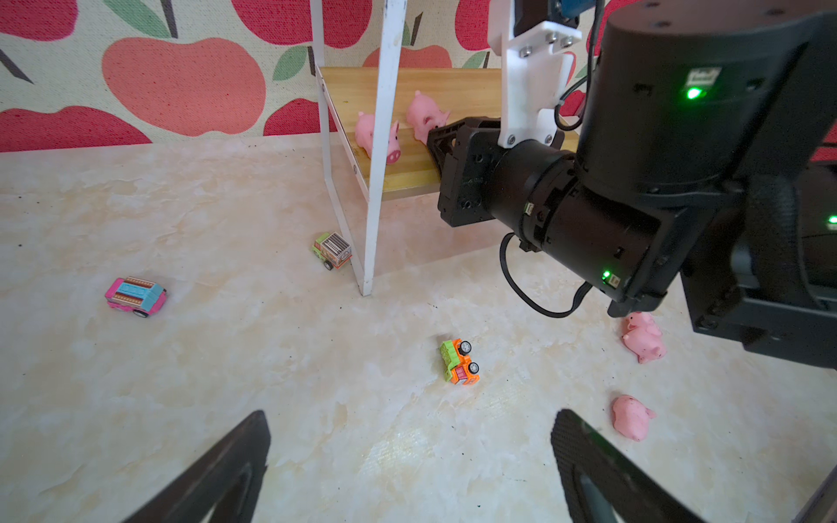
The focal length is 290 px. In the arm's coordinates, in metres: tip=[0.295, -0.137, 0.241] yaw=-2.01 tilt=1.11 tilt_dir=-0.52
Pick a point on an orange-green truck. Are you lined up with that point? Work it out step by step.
Orange-green truck: at (460, 362)
Going straight down, the gripper lands at: (368, 467)
Gap right in the picture: about 0.093 m
Gap up in the picture: about 0.090 m
Picture right, in the arm's axes = (cos(yaw), sin(yaw)) = (cos(-2.01), sin(-2.01)) = (-0.425, -0.905)
Picture up, in the arm's axes = (-sin(yaw), cos(yaw)) = (0.905, -0.425)
Move = gap right * picture right + gap up * picture up = 0.093 * (-0.425, -0.905) + 0.090 * (0.905, -0.425) = (0.042, -0.122) m
New position = tip + move = (0.295, -0.137) + (0.042, -0.122) = (0.337, -0.259) m
Distance to move = sqrt(0.042^2 + (-0.122)^2) = 0.129 m
Lined up (within 0.02 m)? 0.129 >= 0.02, so no
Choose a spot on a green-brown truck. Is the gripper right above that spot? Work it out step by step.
Green-brown truck: at (332, 249)
Going straight down, the gripper lands at: (368, 467)
Gap right in the picture: about -0.063 m
Gap up in the picture: about 0.204 m
Picture right, in the arm's axes = (cos(yaw), sin(yaw)) = (cos(-2.01), sin(-2.01)) = (-0.425, -0.905)
Picture up, in the arm's axes = (-sin(yaw), cos(yaw)) = (0.905, -0.425)
Move = gap right * picture right + gap up * picture up = -0.063 * (-0.425, -0.905) + 0.204 * (0.905, -0.425) = (0.211, -0.030) m
New position = tip + move = (0.295, -0.137) + (0.211, -0.030) = (0.506, -0.167) m
Distance to move = sqrt(0.211^2 + (-0.030)^2) = 0.213 m
Lined up (within 0.02 m)? 0.213 >= 0.02, so no
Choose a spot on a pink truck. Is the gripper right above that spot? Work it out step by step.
Pink truck: at (135, 297)
Going straight down, the gripper lands at: (368, 467)
Gap right in the picture: about -0.240 m
Gap up in the picture: about 0.128 m
Picture right, in the arm's axes = (cos(yaw), sin(yaw)) = (cos(-2.01), sin(-2.01)) = (-0.425, -0.905)
Picture up, in the arm's axes = (-sin(yaw), cos(yaw)) = (0.905, -0.425)
Move = gap right * picture right + gap up * picture up = -0.240 * (-0.425, -0.905) + 0.128 * (0.905, -0.425) = (0.218, 0.163) m
New position = tip + move = (0.295, -0.137) + (0.218, 0.163) = (0.513, 0.026) m
Distance to move = sqrt(0.218^2 + 0.163^2) = 0.272 m
Lined up (within 0.02 m)? 0.272 >= 0.02, so no
